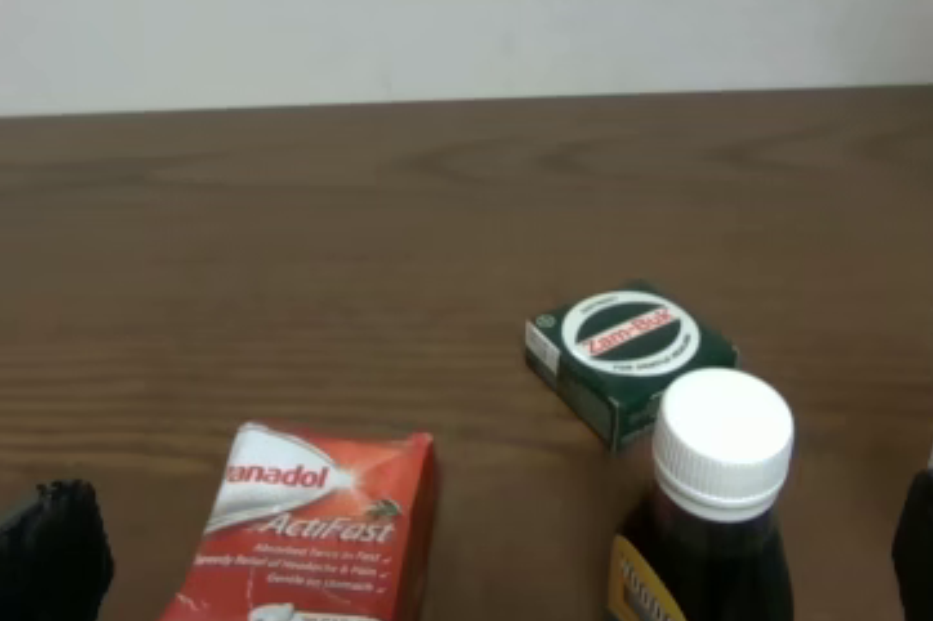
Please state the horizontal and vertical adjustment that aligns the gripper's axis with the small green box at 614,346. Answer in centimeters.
right: 5.4, then down: 12.3
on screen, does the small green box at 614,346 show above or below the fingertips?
above
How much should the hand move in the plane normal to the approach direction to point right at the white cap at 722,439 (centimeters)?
right: 5.3, then down: 5.0
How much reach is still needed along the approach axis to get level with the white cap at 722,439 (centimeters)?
7.2
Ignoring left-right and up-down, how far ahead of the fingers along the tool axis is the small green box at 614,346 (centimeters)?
21.3
